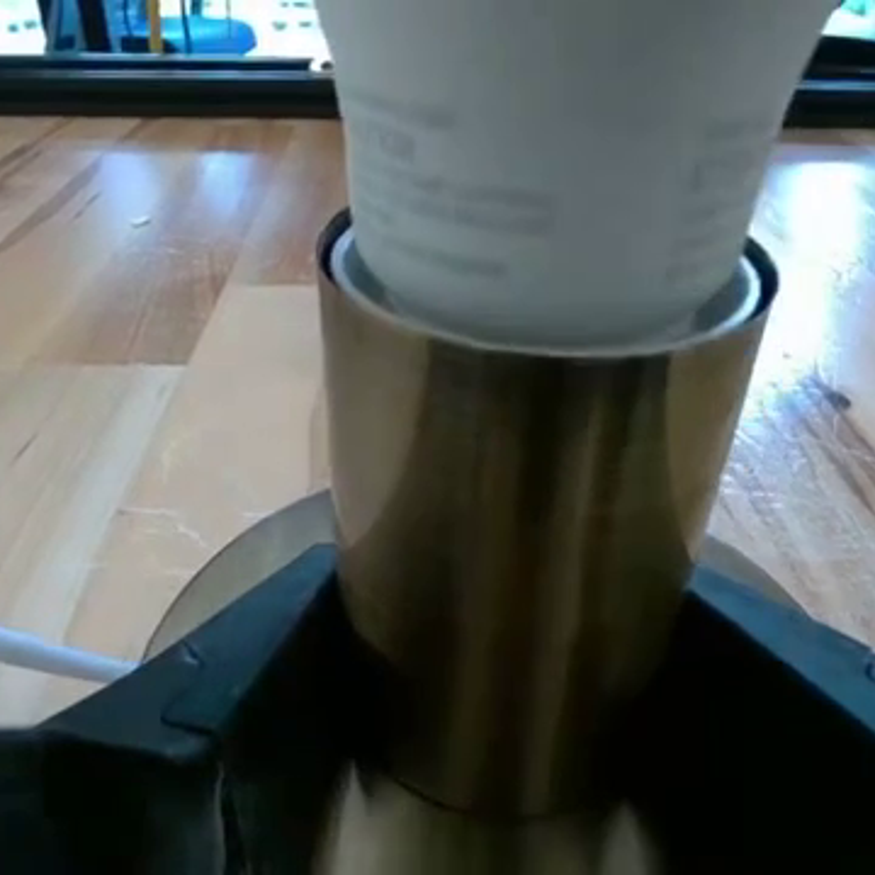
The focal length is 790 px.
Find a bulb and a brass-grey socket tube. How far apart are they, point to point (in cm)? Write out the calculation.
Bulb: pixel (565, 122), depth ~ 5.1 cm
Brass-grey socket tube: pixel (526, 460), depth ~ 6.5 cm
Gap in the image plane ~ 2.2 cm
Depth gap = 6.5 - 5.1 = 1.4 cm
Straight-line distance = sqrt(gap in the image plane**2 + depth gap**2) = sqrt(2.2**2 + 1.4**2) = 2.6 cm
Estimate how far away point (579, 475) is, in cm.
6.5
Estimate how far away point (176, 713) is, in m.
0.06
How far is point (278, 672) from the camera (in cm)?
7.1
